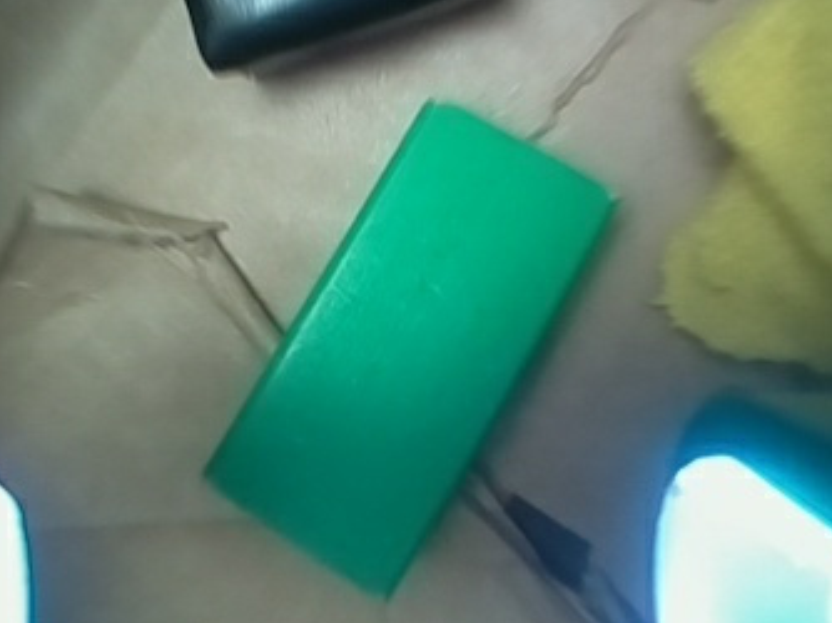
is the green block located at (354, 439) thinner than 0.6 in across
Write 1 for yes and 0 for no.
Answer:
0
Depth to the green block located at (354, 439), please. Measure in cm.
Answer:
10.8 cm.
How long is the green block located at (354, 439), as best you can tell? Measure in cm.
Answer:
6.1 cm.
